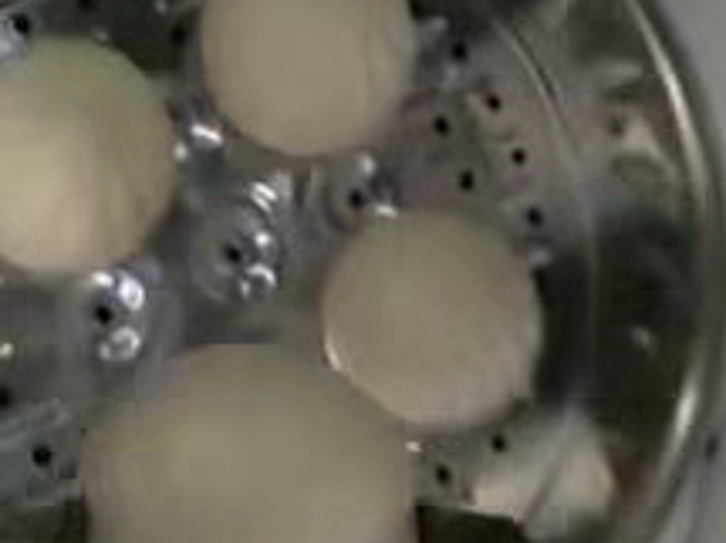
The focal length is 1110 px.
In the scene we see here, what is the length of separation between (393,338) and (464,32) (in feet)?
0.42

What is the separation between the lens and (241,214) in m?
0.38

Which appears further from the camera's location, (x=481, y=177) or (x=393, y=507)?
(x=481, y=177)

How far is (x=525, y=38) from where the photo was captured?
1.369 feet

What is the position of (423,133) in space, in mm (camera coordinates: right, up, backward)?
(21, 51, -411)

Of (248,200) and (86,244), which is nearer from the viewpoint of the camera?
(86,244)

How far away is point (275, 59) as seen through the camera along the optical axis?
35.4 cm

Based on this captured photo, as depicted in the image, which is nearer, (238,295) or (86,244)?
(86,244)

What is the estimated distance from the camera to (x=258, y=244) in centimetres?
38.5

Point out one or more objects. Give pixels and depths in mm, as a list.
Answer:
- tray [126, 338]: 367 mm

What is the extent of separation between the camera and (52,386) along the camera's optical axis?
0.36 metres

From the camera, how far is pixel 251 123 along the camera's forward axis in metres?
0.37

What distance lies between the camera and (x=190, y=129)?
381 millimetres

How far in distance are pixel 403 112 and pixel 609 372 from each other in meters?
0.12

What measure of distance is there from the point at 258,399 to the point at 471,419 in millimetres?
156

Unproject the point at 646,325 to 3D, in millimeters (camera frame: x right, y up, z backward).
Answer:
(91, -18, -377)

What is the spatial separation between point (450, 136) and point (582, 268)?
67 mm

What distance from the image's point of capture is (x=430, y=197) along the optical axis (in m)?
0.41
